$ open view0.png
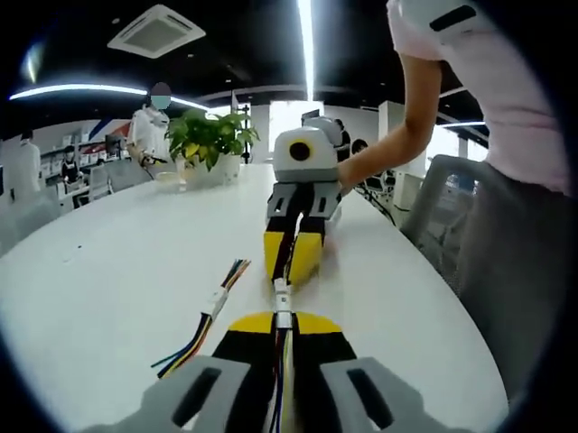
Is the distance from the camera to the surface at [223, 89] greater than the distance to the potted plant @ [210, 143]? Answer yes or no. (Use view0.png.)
Yes.
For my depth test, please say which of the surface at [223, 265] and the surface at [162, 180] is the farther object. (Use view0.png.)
The surface at [162, 180].
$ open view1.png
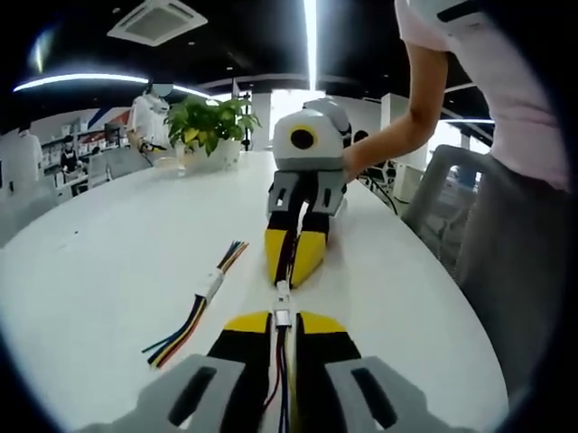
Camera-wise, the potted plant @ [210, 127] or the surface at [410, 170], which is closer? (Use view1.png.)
The potted plant @ [210, 127].
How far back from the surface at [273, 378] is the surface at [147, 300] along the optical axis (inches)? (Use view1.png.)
1.6 in.
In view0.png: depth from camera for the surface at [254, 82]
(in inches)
145.9 in.
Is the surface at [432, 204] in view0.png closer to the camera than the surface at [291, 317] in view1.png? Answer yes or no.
No.
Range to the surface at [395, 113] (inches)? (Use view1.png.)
140.2 in.
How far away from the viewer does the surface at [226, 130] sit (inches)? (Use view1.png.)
24.1 in.
